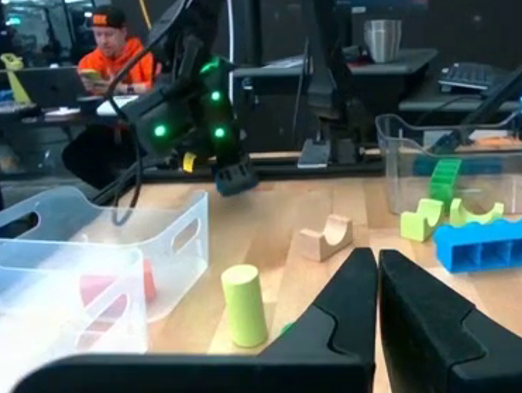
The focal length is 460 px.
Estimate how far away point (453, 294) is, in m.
0.078
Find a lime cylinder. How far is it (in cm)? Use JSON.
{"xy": [241, 287], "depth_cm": 35.3}
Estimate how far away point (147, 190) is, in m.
0.754
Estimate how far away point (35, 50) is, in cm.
300.2
